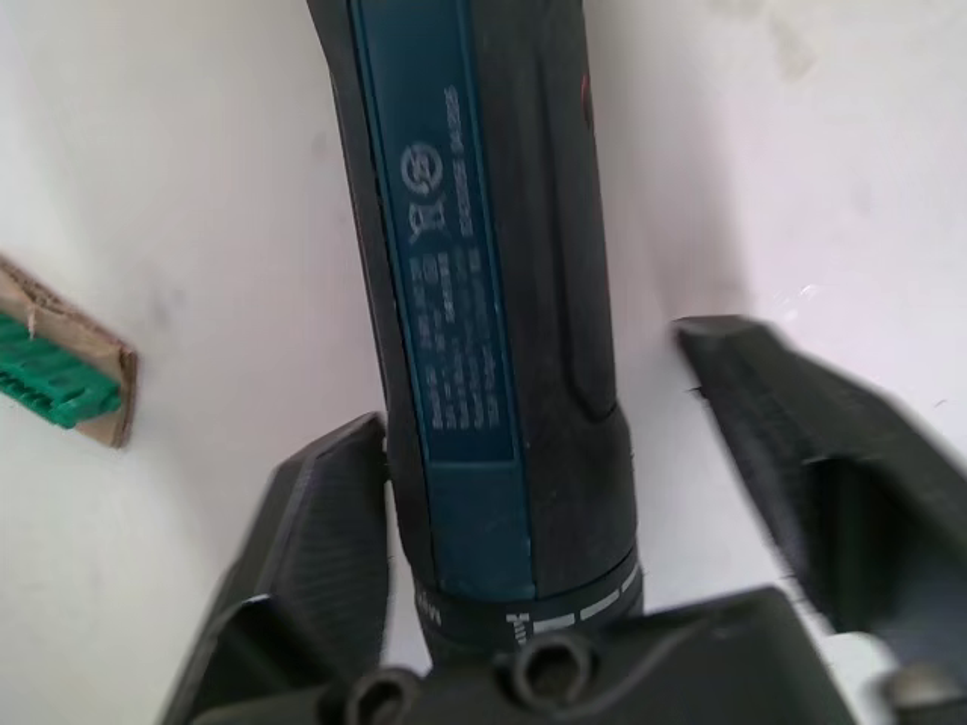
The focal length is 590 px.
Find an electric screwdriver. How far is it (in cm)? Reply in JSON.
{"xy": [464, 94], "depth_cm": 6.9}
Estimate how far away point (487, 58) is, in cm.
6.8
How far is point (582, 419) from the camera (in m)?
0.081
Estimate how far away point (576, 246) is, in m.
0.077
